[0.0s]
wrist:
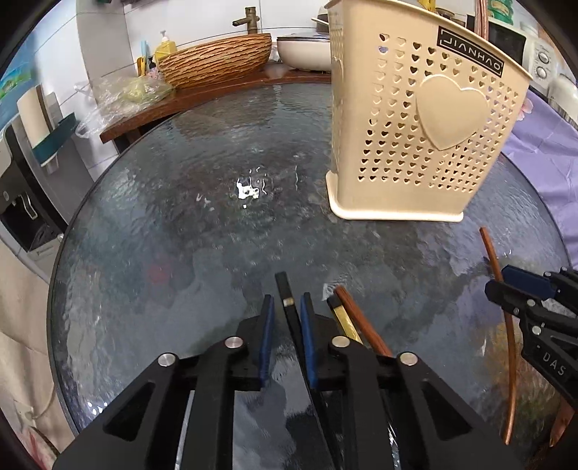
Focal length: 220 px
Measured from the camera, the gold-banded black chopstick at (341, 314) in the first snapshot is 0.120 m away.
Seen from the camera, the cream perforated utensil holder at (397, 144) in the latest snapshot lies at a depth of 0.115 m.
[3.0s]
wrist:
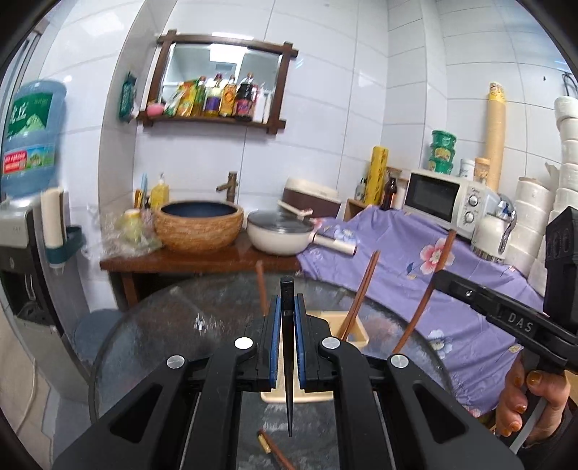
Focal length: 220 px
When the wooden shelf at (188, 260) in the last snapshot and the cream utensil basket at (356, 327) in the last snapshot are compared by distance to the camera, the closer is the cream utensil basket.
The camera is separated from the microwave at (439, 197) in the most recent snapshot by 0.858 m.
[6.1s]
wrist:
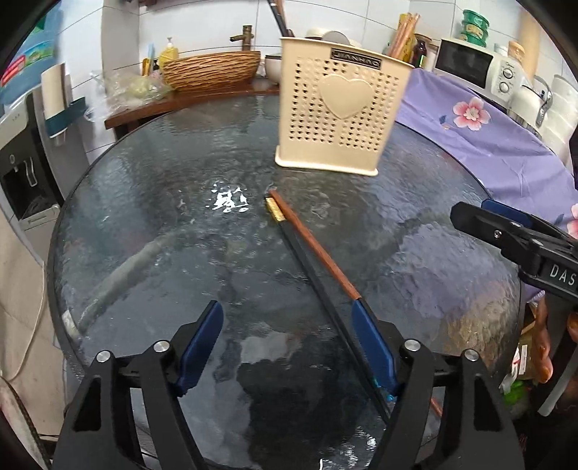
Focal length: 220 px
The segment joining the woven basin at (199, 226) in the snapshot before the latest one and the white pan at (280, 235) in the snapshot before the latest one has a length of 0.299 m.
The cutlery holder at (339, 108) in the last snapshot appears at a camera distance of 0.200 m.
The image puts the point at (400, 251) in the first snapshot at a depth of 0.152 m.
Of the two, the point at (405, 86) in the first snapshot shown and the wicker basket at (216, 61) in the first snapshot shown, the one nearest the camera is the point at (405, 86) in the first snapshot shown.
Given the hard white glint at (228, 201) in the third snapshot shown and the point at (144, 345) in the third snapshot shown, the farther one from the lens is the hard white glint at (228, 201) in the third snapshot shown.
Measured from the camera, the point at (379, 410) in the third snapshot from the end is 0.042 m away.
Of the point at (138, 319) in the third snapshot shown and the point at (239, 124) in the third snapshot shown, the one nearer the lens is the point at (138, 319) in the third snapshot shown.
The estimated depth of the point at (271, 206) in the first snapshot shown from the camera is 0.185 m.
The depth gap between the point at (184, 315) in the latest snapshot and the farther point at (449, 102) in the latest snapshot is 0.444 m.
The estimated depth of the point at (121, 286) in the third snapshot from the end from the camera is 0.143 m.
